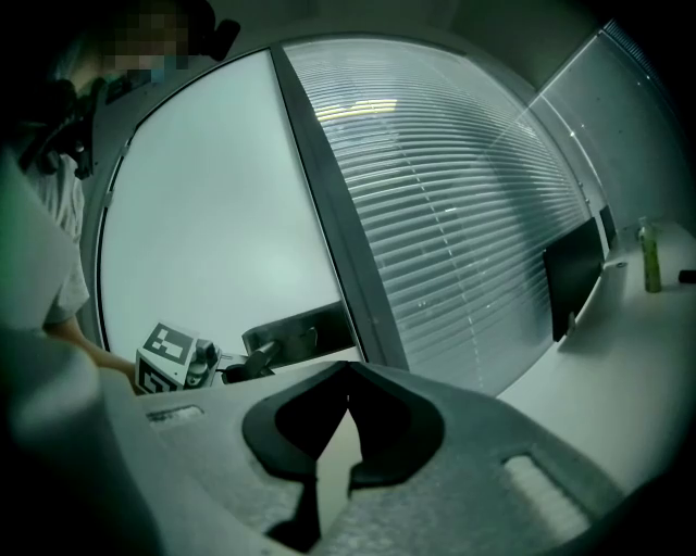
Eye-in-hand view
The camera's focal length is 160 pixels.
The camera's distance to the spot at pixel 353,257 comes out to 248 millimeters.
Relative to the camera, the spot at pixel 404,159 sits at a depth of 285 millimeters.
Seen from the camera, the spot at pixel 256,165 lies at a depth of 279 millimeters.
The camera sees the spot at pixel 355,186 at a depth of 272 millimeters.
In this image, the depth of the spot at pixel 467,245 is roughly 277 millimeters.
